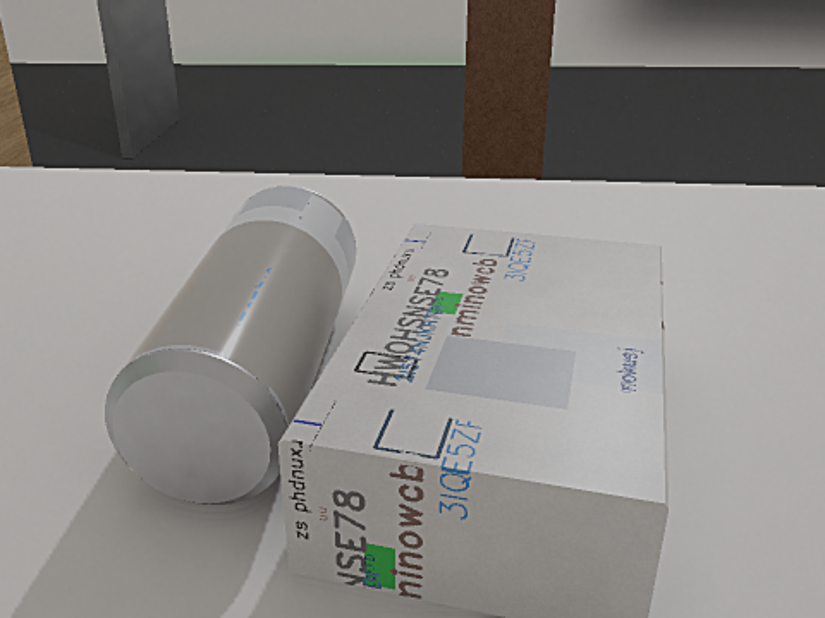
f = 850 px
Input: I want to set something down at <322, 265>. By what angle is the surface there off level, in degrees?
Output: 56 degrees
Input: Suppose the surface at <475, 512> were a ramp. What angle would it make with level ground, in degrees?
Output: 90 degrees
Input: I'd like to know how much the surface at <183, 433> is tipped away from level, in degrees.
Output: 90 degrees
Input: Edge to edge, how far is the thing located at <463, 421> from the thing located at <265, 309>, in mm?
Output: 7 millimetres
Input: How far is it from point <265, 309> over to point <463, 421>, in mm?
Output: 74 millimetres
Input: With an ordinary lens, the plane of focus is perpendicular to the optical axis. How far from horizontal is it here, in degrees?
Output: 62 degrees
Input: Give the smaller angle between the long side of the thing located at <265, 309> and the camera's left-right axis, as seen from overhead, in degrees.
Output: 85 degrees
